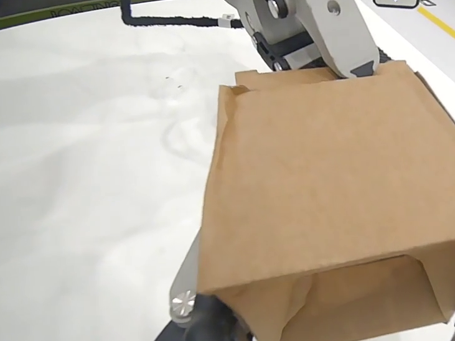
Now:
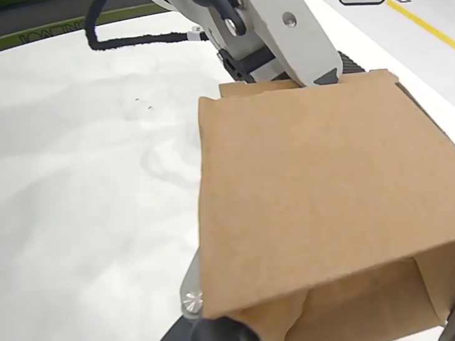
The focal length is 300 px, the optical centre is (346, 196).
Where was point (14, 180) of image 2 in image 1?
[39, 146]
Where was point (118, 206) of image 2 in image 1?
[140, 179]
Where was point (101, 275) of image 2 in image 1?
[119, 244]
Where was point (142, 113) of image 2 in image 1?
[168, 91]
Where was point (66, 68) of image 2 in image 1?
[96, 43]
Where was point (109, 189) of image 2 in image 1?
[132, 162]
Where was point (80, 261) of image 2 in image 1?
[99, 228]
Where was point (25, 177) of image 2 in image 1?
[50, 143]
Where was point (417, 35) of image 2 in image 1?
[440, 39]
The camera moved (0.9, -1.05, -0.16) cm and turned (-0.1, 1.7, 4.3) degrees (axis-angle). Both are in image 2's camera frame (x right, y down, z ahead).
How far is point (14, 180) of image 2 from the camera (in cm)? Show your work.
Same point in image 1: (39, 146)
Lens distortion: too large to triangulate
Depth ≈ 26.5 cm
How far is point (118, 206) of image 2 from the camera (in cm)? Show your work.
Same point in image 1: (140, 179)
Lens distortion: small
With the camera's turn undone = (140, 179) rotated by (0.1, -1.7, -4.3) degrees = (126, 194)
Disparity in y = 194 - 206 = -12 px
Pixels from centre = 194 - 196 = -2 px
Depth = (focal length × move down - pixels from centre × move ahead) / disparity = (300 × (-1.05) - (-2) × (-0.16)) / (-12) = (-315 - 0.32) / (-12) = -315.32 / (-12) = 26.3 cm
